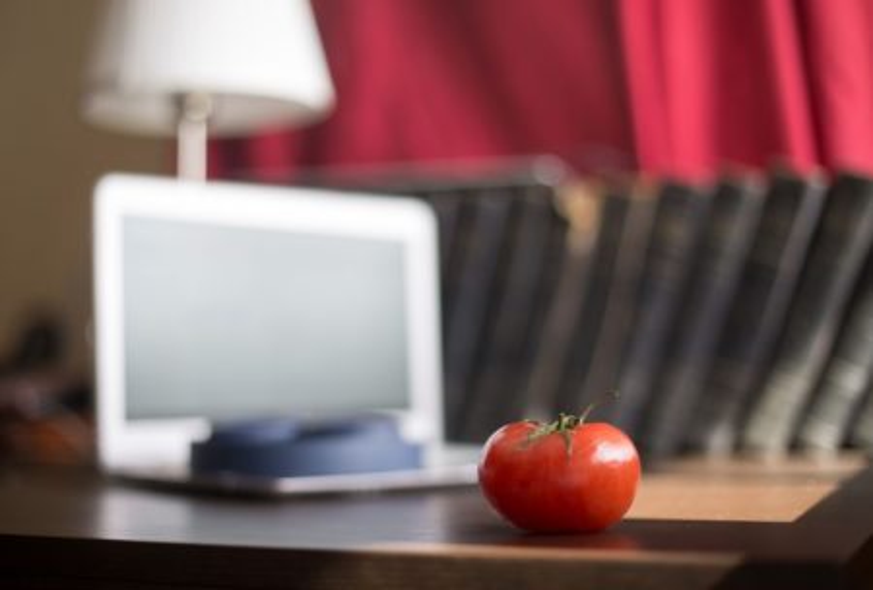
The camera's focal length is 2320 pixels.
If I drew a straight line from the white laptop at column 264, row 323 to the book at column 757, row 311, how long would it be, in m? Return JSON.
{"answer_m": 0.4}

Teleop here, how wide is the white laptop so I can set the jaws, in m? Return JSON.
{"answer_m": 0.3}

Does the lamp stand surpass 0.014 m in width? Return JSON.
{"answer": true}

